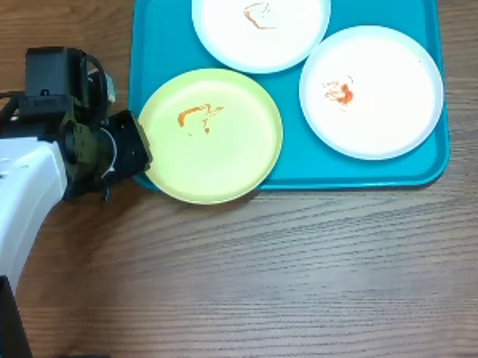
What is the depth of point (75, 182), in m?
0.80
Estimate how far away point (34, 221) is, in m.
0.56
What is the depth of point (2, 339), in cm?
42.8
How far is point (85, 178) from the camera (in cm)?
75.3
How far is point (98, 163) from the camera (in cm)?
74.6
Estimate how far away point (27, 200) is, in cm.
54.9
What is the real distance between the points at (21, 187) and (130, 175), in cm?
26.9
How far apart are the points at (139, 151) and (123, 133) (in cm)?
2.7
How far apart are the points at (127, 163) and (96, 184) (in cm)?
4.2
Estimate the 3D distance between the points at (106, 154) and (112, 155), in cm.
1.5
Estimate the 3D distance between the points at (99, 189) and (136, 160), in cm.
5.5
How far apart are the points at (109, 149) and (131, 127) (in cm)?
4.1
